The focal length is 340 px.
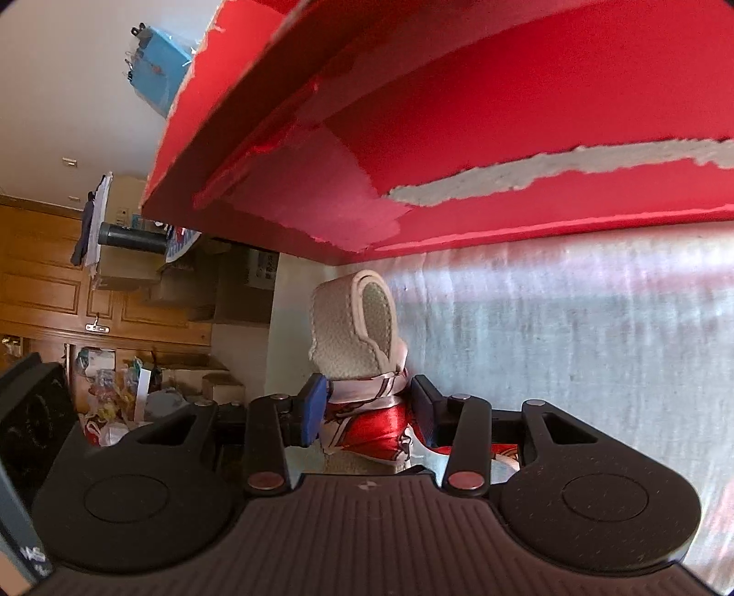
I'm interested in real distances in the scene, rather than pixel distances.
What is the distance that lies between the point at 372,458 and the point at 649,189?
143 millimetres

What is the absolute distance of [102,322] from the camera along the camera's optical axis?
1860mm

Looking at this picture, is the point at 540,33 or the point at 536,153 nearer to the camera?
the point at 540,33

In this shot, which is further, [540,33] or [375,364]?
[375,364]

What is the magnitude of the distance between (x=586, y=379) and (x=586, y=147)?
9.3cm

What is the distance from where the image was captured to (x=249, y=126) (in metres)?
0.07

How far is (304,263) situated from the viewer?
26.5cm

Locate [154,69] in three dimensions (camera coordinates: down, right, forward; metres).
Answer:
(-0.571, -0.538, 0.581)

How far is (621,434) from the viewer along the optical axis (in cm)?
10.1

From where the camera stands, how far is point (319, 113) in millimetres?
68

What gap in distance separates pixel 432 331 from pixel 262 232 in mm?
99

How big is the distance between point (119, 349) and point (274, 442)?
2596 mm

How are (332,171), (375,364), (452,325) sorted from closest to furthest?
1. (332,171)
2. (375,364)
3. (452,325)

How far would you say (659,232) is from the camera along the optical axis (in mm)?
98

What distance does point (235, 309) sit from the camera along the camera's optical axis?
1.23 metres

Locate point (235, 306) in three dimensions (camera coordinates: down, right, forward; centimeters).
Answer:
(3.0, -51.2, 123.1)

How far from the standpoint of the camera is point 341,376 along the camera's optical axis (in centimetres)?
13.8

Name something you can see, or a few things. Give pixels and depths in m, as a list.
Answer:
- scarf (372,427): 0.130 m
- strap (349,330): 0.135 m
